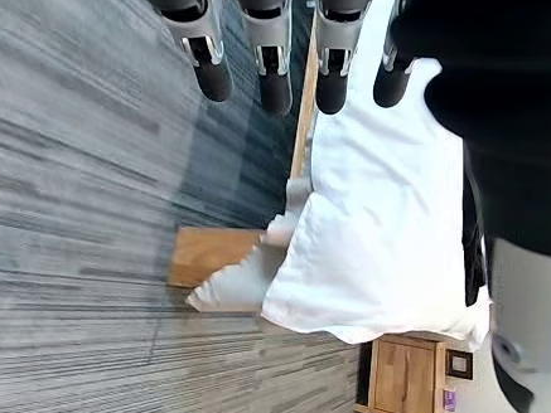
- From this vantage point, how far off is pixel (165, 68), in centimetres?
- Looking through the camera, pixel (165, 68) is about 83.1 cm away.
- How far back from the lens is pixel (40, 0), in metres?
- Pixel (40, 0) appears at a camera distance of 0.640 m.
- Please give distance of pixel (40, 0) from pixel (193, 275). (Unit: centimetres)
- The distance of pixel (40, 0) from pixel (193, 275) is about 52.0 cm.
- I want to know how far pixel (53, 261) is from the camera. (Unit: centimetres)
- Pixel (53, 261) is at a depth of 67.9 cm.
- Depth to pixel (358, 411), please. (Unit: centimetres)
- From the viewpoint of this photo, pixel (358, 411) is 173.1 cm away.
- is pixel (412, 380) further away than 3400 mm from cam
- nope
